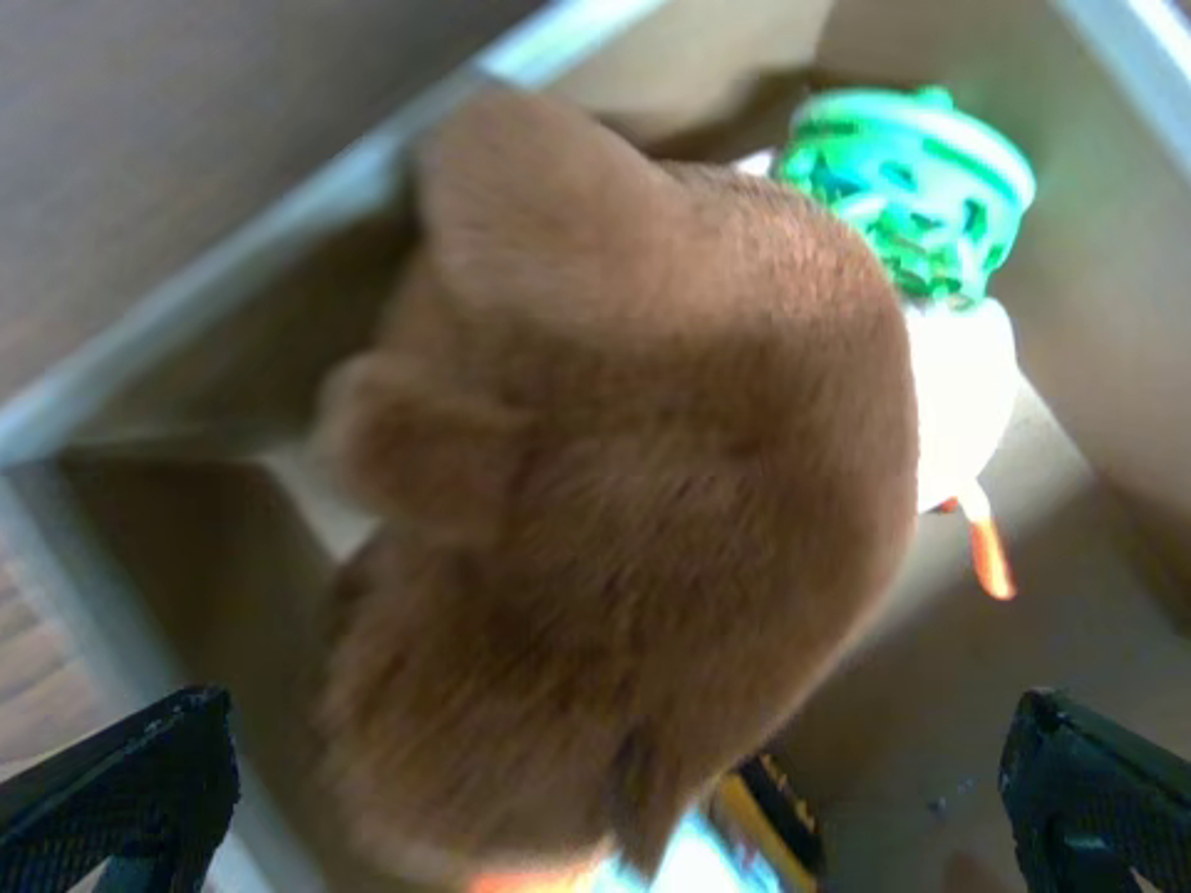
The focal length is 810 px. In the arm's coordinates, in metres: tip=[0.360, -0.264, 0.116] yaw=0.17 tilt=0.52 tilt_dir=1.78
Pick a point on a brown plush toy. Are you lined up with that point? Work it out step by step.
Brown plush toy: at (614, 430)
Going straight down, the gripper lands at: (601, 710)
Offset right in the picture ≈ 0.001 m
Offset up in the picture ≈ 0.037 m
Picture right, in the arm's axes = (cos(yaw), sin(yaw)) = (cos(0.17), sin(0.17)) = (0.986, 0.169)
Picture up, in the arm's axes = (-sin(yaw), cos(yaw)) = (-0.169, 0.986)
Move = offset right * picture right + offset up * picture up = 0.001 * (0.986, 0.169) + 0.037 * (-0.169, 0.986) = (-0.005, 0.037) m
New position = tip + move = (0.360, -0.264) + (-0.005, 0.037) = (0.355, -0.227) m
Distance to move = sqrt((-0.005)^2 + 0.037^2) = 0.037 m
Lined up (within 0.02 m)? 0.037 >= 0.02, so no
